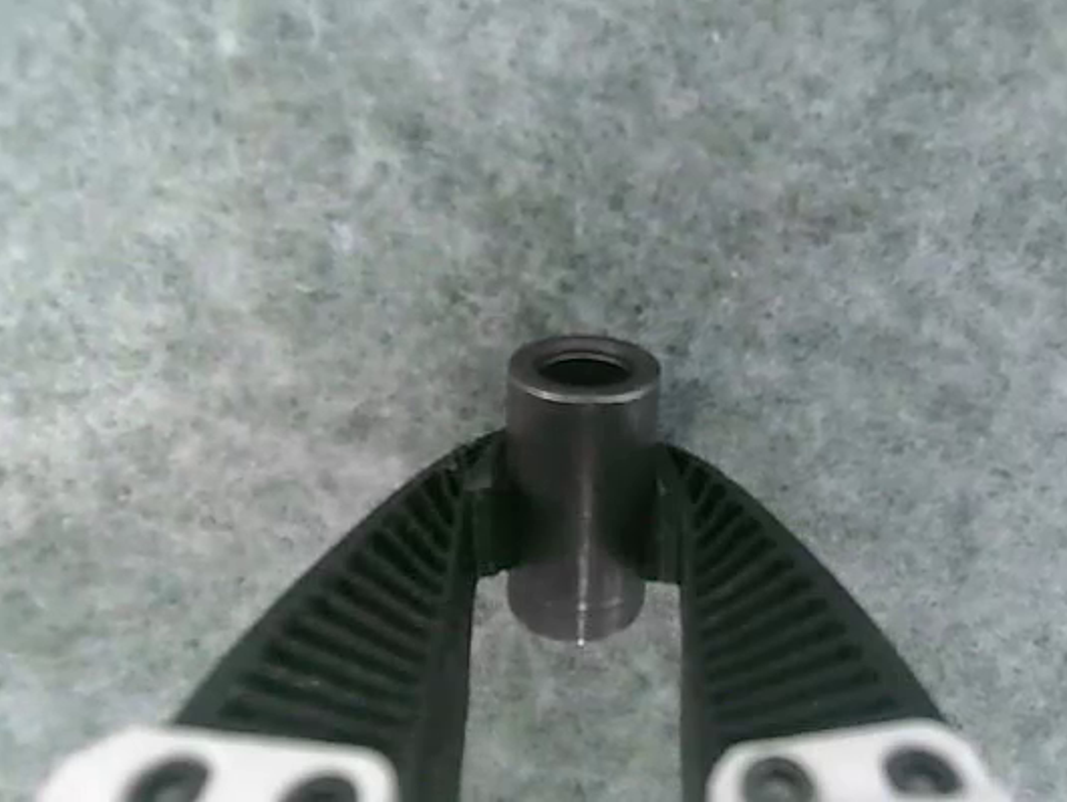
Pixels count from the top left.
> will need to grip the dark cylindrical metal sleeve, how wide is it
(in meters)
0.017 m
